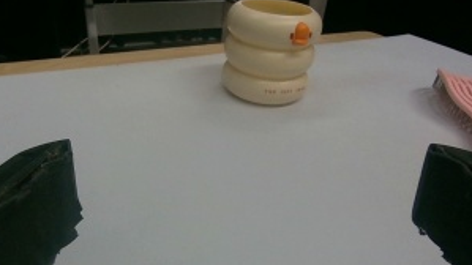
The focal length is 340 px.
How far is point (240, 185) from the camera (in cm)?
27.2
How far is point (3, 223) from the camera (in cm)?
6.2
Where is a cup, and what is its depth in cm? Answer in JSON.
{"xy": [270, 49], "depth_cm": 35.0}
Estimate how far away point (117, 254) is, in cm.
21.0
